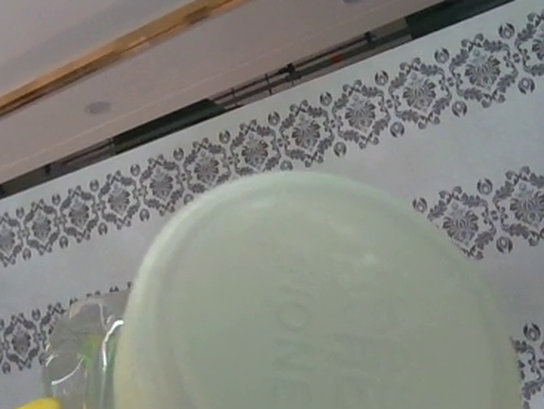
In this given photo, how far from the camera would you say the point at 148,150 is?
2.246 feet

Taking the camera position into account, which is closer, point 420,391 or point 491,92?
point 420,391

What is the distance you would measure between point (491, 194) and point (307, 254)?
1.758 ft

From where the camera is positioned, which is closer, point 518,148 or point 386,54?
point 518,148

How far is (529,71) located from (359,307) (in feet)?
1.861

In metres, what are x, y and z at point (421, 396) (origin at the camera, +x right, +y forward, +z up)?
(0.013, 0.053, -0.017)

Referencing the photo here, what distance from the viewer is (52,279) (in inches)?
27.80

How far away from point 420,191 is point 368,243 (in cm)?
53.5

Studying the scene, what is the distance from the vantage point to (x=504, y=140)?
558mm

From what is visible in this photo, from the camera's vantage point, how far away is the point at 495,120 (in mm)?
563

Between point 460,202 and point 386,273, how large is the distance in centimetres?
53.2

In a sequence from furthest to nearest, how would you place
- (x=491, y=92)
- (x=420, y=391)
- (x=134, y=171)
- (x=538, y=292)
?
(x=134, y=171) > (x=491, y=92) > (x=538, y=292) > (x=420, y=391)

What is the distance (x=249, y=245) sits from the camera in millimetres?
58

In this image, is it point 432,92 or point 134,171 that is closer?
point 432,92

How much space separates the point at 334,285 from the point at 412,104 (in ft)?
1.838

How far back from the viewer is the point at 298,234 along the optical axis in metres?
0.059

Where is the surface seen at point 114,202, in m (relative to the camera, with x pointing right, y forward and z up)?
(-0.190, 0.691, 0.003)

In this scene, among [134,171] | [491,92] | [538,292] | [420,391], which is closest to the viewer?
[420,391]

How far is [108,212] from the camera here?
693 millimetres

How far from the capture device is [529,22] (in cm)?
56.3

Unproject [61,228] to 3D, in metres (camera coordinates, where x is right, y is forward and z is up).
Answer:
(-0.264, 0.712, -0.031)

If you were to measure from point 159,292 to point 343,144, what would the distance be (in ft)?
1.857

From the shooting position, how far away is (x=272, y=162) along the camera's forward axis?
2.074 feet
